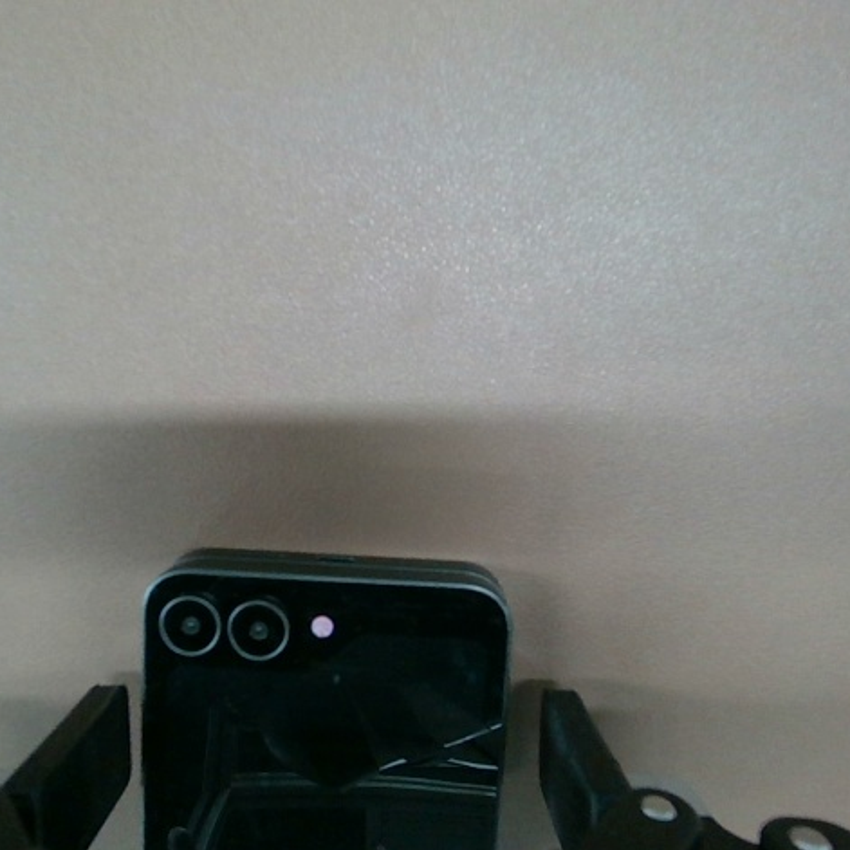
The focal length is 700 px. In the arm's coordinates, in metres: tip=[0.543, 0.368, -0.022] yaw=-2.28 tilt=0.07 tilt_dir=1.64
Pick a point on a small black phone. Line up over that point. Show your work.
Small black phone: pixel (327, 711)
Going straight down, the gripper lands at: (337, 705)
Error right in the picture ≈ 0.001 m
Error up in the picture ≈ 0.014 m
Picture right, in the arm's axes = (cos(yaw), sin(yaw)) = (cos(-2.28), sin(-2.28)) = (-0.651, -0.759)
Picture up, in the arm's axes = (-sin(yaw), cos(yaw)) = (0.759, -0.651)
Move = error right × picture right + error up × picture up = 0.001 × (-0.651, -0.759) + 0.014 × (0.759, -0.651) = (0.010, -0.010) m
Target = tip + move = (0.543, 0.368) + (0.010, -0.010) = (0.553, 0.358) m
Length of the move = √(0.010² + (-0.010)²) = 0.014 m
Lined up to begin with (within 0.02 m)? 0.014 < 0.02, so yes
